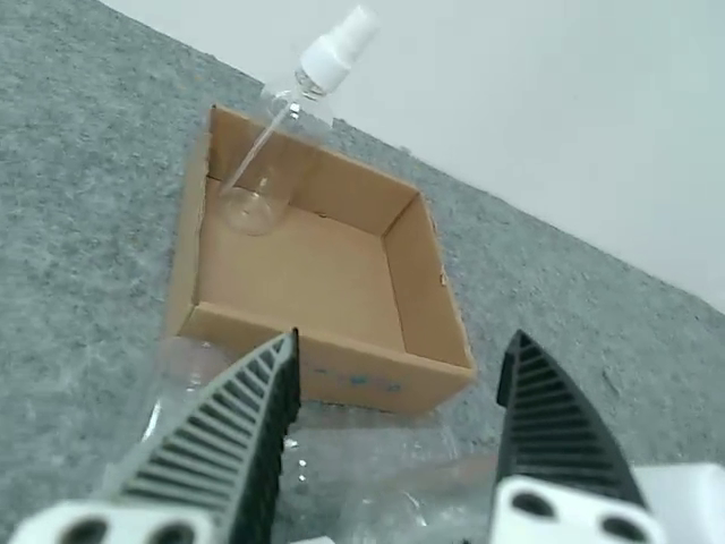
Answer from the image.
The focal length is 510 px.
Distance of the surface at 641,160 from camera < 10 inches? No.
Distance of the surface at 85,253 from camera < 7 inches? No.
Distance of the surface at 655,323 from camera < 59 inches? Yes.
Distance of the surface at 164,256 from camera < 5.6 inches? No.
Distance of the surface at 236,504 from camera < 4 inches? Yes.
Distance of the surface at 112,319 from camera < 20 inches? Yes.
